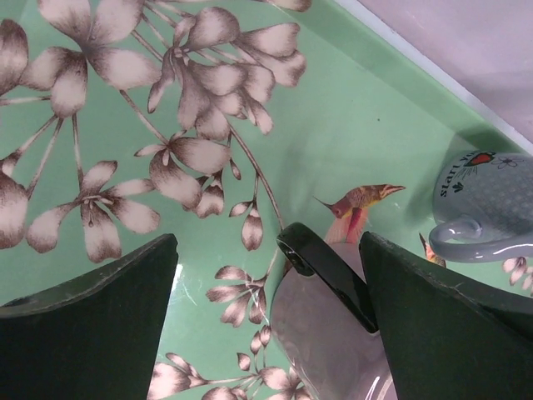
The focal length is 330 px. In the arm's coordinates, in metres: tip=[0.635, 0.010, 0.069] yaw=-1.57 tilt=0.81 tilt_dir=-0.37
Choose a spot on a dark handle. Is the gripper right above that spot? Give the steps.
Dark handle: pixel (306, 250)
Spot straight below the gripper: (243, 221)
Error right in the image ~ 0.014 m
Error up in the image ~ -0.004 m
Image right, in the arm's axes = (cos(yaw), sin(yaw)) = (cos(-1.57), sin(-1.57)) = (0.001, -1.000)
Image up, in the arm's axes = (-sin(yaw), cos(yaw)) = (1.000, 0.001)
Move = error right * image right + error up * image up = 0.014 * (0.001, -1.000) + (-0.004) * (1.000, 0.001) = (-0.004, -0.014) m
New position = tip + move = (0.635, 0.010) + (-0.004, -0.014) = (0.631, -0.004) m
Length of the move = sqrt((-0.004)**2 + (-0.014)**2) = 0.015 m
Lined up (within 0.02 m)? 0.015 < 0.02, so yes
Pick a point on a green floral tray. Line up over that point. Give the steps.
Green floral tray: pixel (193, 120)
Spot straight below the gripper: (243, 221)
Error right in the image ~ -0.026 m
Error up in the image ~ 0.055 m
Image right, in the arm's axes = (cos(yaw), sin(yaw)) = (cos(-1.57), sin(-1.57)) = (0.001, -1.000)
Image up, in the arm's axes = (-sin(yaw), cos(yaw)) = (1.000, 0.001)
Move = error right * image right + error up * image up = -0.026 * (0.001, -1.000) + 0.055 * (1.000, 0.001) = (0.055, 0.026) m
New position = tip + move = (0.635, 0.010) + (0.055, 0.026) = (0.690, 0.036) m
Length of the move = sqrt(0.055**2 + 0.026**2) = 0.061 m
Lined up to begin with (within 0.02 m)? 0.061 >= 0.02, so no
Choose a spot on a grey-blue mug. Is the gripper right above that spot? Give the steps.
Grey-blue mug: pixel (484, 189)
Spot straight below the gripper: (243, 221)
Error right in the image ~ 0.148 m
Error up in the image ~ 0.015 m
Image right, in the arm's axes = (cos(yaw), sin(yaw)) = (cos(-1.57), sin(-1.57)) = (0.001, -1.000)
Image up, in the arm's axes = (-sin(yaw), cos(yaw)) = (1.000, 0.001)
Move = error right * image right + error up * image up = 0.148 * (0.001, -1.000) + 0.015 * (1.000, 0.001) = (0.015, -0.148) m
New position = tip + move = (0.635, 0.010) + (0.015, -0.148) = (0.650, -0.138) m
Length of the move = sqrt(0.015**2 + (-0.148)**2) = 0.149 m
Lined up (within 0.02 m)? 0.149 >= 0.02, so no
